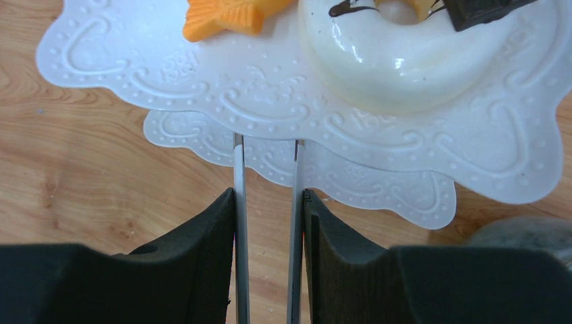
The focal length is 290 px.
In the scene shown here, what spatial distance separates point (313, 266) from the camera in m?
0.10

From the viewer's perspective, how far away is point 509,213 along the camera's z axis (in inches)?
8.50

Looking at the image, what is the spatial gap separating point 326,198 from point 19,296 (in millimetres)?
216

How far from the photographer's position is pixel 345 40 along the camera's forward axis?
8.7cm

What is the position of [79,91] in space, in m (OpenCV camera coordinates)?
(-0.197, -0.067, 0.279)

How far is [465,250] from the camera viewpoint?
3.5 cm

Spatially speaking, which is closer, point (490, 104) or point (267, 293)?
point (490, 104)

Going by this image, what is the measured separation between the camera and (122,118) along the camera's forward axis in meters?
0.27

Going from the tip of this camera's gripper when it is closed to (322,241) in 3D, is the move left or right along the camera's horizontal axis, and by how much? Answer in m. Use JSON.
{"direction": "right", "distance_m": 0.017}

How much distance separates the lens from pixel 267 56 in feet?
0.37

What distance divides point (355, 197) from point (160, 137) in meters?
0.16

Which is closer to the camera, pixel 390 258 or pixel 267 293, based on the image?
pixel 390 258

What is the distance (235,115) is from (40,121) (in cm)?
28.5

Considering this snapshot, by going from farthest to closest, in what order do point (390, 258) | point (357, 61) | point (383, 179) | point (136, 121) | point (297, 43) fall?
point (136, 121), point (383, 179), point (297, 43), point (357, 61), point (390, 258)

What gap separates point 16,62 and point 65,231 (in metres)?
0.18

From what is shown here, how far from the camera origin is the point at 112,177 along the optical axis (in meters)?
0.27

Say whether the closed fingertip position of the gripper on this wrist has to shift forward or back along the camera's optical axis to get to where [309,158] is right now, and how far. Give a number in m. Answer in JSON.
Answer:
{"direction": "forward", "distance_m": 0.082}

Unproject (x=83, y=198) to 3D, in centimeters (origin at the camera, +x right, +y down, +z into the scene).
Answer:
(-18.9, 3.6, 27.1)

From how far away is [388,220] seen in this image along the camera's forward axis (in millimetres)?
229

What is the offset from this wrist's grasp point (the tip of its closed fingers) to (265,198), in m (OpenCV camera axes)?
(-0.009, 0.012, 0.096)

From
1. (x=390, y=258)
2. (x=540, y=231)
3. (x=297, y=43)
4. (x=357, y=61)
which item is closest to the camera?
(x=390, y=258)

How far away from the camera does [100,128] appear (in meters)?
0.27

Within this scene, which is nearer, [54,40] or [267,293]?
[54,40]

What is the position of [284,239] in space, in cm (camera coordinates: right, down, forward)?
(0.1, 6.5, 24.0)

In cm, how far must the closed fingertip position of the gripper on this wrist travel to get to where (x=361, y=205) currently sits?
9.0

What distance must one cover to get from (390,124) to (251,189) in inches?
6.44

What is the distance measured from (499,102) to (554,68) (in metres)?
0.02
